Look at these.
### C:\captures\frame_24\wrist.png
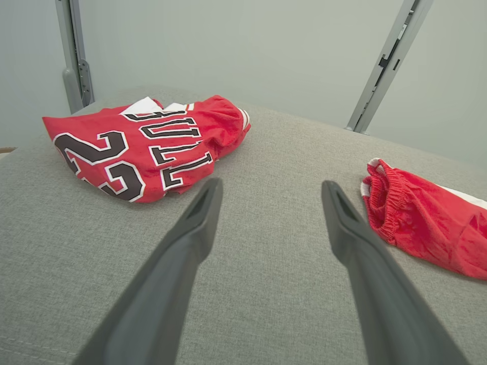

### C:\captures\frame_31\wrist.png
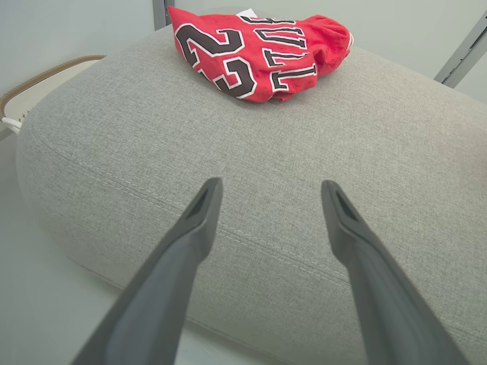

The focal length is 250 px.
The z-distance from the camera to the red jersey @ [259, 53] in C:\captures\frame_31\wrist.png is 0.254 m.
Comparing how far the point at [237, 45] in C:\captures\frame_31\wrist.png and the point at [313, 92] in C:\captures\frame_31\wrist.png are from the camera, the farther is the point at [313, 92] in C:\captures\frame_31\wrist.png.
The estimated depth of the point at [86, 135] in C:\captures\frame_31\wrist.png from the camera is 0.233 m.
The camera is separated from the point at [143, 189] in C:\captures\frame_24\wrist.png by 0.246 m.
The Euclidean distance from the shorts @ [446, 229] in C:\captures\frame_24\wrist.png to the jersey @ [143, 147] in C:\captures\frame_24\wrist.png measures 0.333 m.
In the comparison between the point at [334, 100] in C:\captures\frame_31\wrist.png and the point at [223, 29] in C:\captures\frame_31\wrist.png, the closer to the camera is the point at [223, 29] in C:\captures\frame_31\wrist.png.
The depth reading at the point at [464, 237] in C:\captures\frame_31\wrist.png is 0.220 m.
